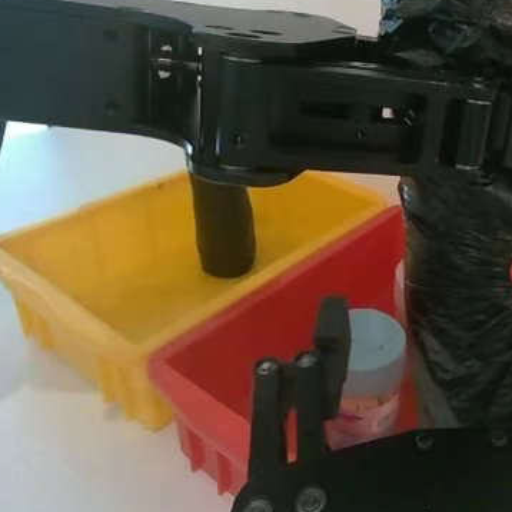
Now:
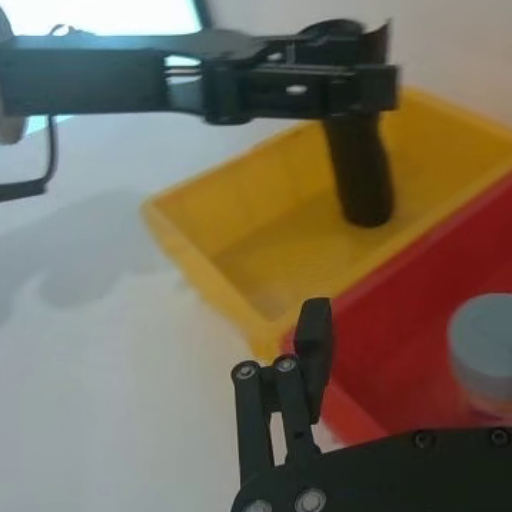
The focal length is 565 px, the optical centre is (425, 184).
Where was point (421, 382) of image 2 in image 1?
hidden
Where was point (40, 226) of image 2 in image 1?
out of view
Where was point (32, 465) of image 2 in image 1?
out of view
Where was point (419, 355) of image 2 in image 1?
hidden
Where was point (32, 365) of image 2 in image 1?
out of view
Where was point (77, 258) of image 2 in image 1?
out of view
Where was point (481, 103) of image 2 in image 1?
hidden
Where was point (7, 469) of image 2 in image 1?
out of view
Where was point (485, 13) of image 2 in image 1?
hidden
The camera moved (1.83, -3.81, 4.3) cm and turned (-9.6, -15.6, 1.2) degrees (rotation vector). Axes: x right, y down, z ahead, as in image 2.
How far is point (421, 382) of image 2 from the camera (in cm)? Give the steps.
Match in image 1: hidden, so can't triangulate
Estimated depth ≈ 35.3 cm
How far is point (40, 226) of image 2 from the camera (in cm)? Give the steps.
Match in image 1: out of view, so can't triangulate
Estimated depth ≈ 50.5 cm
